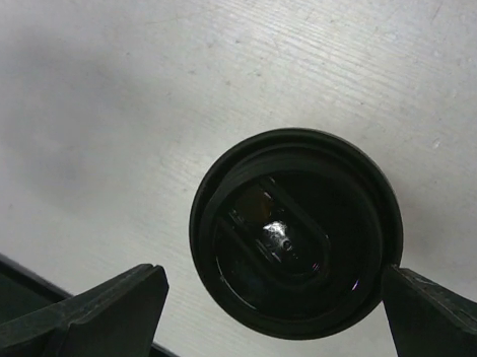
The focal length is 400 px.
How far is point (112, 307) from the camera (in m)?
0.104
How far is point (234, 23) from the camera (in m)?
0.239
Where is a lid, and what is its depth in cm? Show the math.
Location: (296, 218)
Edge pixels: (190, 233), (401, 233)
Apparent span = 401 − 190 = 211 px
Real span ≈ 8.3 cm
Depth = focal length × real span ÷ apparent span = 400 × 8.3 ÷ 211 = 15.7 cm
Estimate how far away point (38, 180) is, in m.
0.291
